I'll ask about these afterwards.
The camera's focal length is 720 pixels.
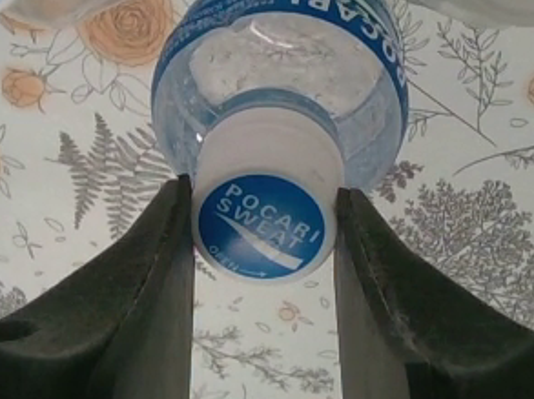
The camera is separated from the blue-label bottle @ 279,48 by 6.1 in.
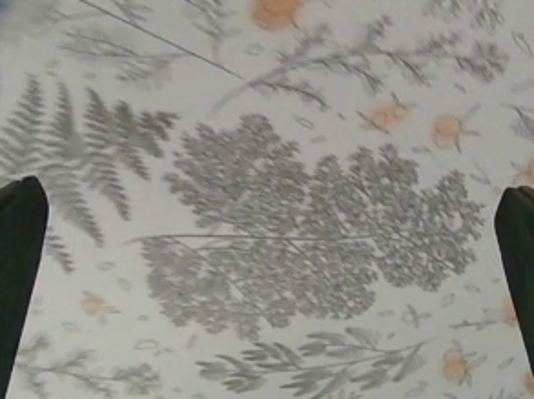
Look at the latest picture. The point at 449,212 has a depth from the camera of 12.9 in.
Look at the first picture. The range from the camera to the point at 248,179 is 5.2 in.
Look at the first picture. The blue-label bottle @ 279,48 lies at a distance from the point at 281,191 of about 1.5 in.
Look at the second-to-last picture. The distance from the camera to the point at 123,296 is 3.5 in.
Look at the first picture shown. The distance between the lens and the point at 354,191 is 5.4 in.
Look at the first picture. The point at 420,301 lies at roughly 3.4 in from the camera.
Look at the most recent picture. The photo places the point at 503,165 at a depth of 12.6 in.
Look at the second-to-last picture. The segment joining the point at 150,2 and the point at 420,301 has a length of 8.7 in.
